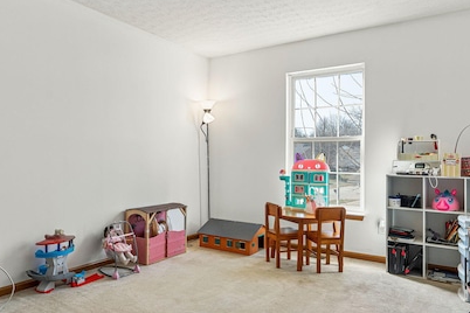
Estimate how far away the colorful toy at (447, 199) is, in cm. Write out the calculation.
Edge pixels: (432, 202), (459, 202)
Physical span ≈ 28.4 cm
Span in the image = 459 − 432 = 27 px
Focal length ≈ 370 px
Distance = focal length × physical span / span in the image = 370 × 28.4 / 27 = 389.2 cm
